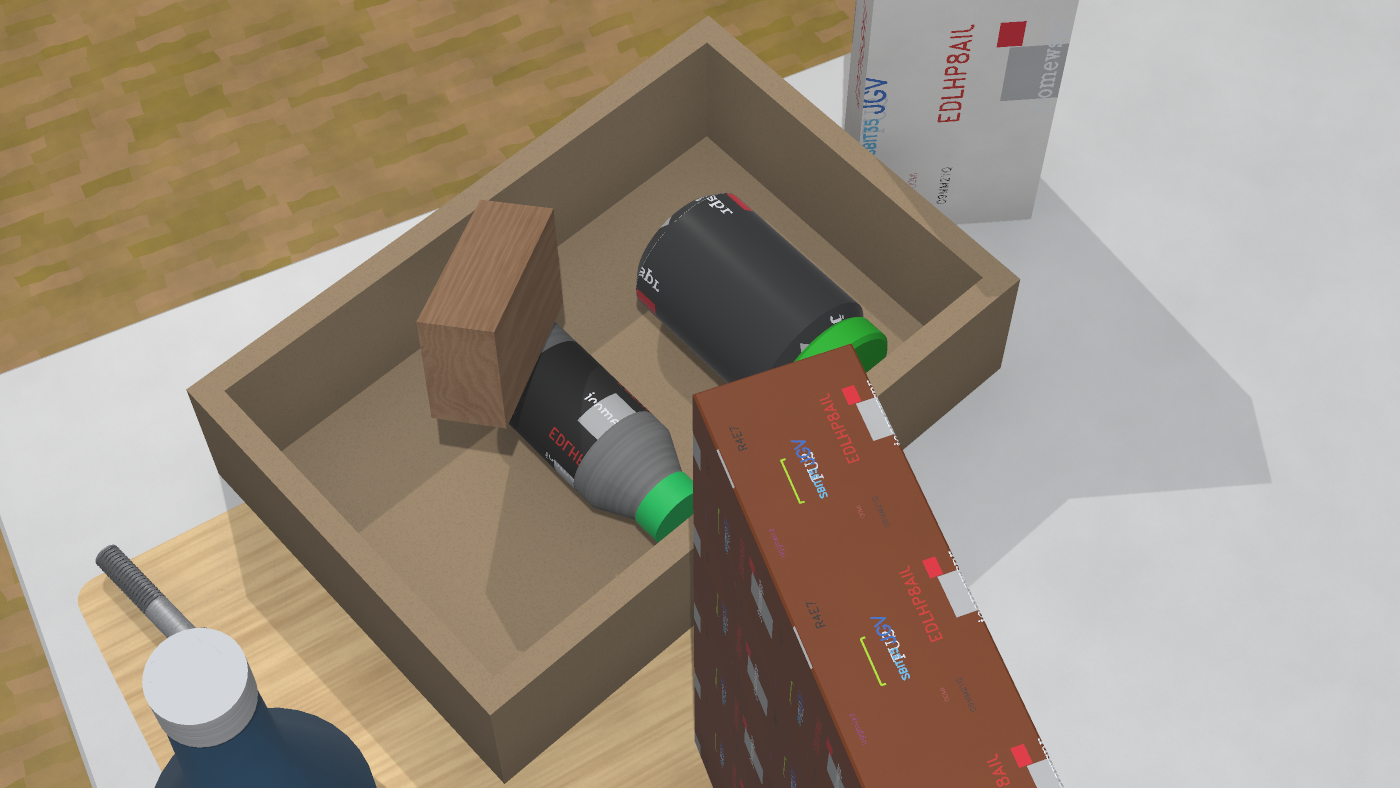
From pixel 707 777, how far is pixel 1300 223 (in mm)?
401

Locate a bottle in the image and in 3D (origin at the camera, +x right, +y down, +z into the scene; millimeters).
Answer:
(602, 438), at (-42, 19, 975)

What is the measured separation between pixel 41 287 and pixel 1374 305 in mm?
1238

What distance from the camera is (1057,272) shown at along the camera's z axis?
3.535ft

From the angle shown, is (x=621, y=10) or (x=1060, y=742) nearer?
(x=1060, y=742)

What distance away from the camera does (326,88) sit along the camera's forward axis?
6.710 ft

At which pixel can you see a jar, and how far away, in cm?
(746, 293), 99.2 cm

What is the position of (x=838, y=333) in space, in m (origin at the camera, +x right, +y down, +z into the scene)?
(0.060, -0.026, 0.983)

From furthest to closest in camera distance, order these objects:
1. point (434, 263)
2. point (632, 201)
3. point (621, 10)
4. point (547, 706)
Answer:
point (621, 10), point (632, 201), point (434, 263), point (547, 706)

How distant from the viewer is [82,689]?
3.181 feet

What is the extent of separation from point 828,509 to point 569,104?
54.76 inches

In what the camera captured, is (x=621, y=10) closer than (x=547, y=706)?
No

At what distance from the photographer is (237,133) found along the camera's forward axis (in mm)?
2020

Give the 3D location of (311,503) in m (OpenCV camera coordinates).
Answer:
(-0.159, 0.045, 0.930)

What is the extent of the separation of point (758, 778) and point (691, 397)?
0.853ft

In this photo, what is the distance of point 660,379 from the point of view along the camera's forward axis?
1044 mm

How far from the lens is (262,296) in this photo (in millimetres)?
1071

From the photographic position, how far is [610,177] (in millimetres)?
1073

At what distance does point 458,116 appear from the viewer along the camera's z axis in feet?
6.657
